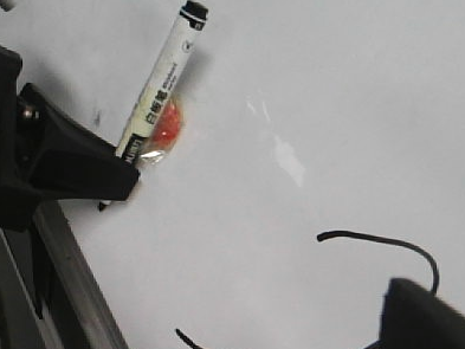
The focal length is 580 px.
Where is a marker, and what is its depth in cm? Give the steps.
Position in the image: (192, 17)
Edges: (124, 160), (198, 4)
Size in the image = √((198 − 124)² + (160 − 4)²) = 173 px
True size ≈ 9.7 cm
Depth = focal length × true size / size in the image = 580 × 9.7 / 173 = 32.5 cm
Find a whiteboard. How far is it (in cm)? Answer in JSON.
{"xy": [379, 77], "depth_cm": 28.3}
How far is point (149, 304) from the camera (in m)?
0.32
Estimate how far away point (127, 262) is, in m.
0.34
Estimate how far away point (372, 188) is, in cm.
27.0
